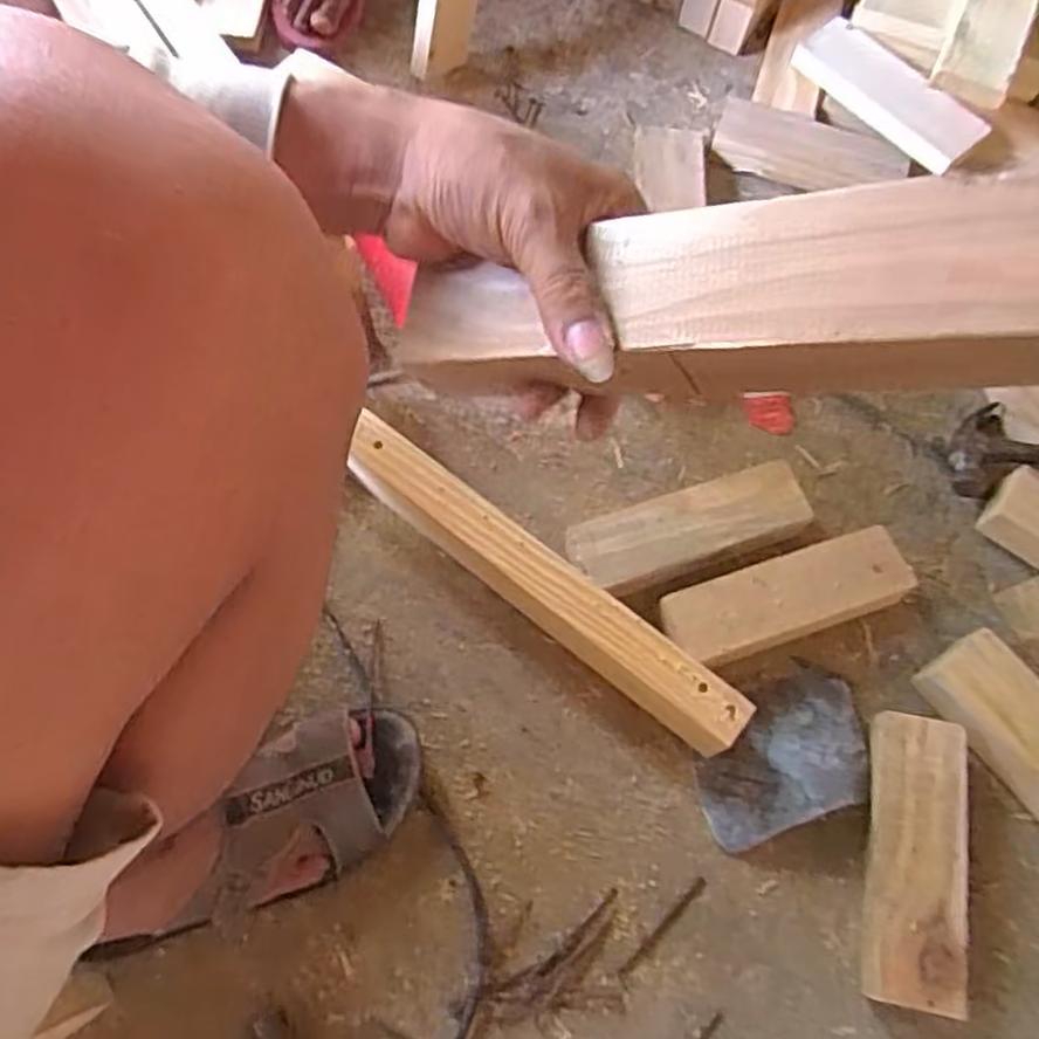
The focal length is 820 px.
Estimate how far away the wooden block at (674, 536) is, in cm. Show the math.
Edges: (574, 566), (803, 490)
Physical span ≈ 19.5 cm
Span in pixels = √((803 − 574)² + (566 − 490)²) = 241 px
Distance = focal length × physical span / span in pixels = 820 × 19.5 / 241 = 66.3 cm
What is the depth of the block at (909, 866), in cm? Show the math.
Edges: (917, 715), (913, 1010)
Physical span ≈ 21.1 cm
Span in pixels = √((917 − 913)² + (1010 − 715)²) = 295 px
Distance = focal length × physical span / span in pixels = 820 × 21.1 / 295 = 58.7 cm
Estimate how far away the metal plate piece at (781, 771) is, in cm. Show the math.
Edges: (698, 792), (863, 725)
Physical span ≈ 13.3 cm
Span in pixels = √((863 − 698)² + (792 − 725)²) = 178 px
Distance = focal length × physical span / span in pixels = 820 × 13.3 / 178 = 61.3 cm
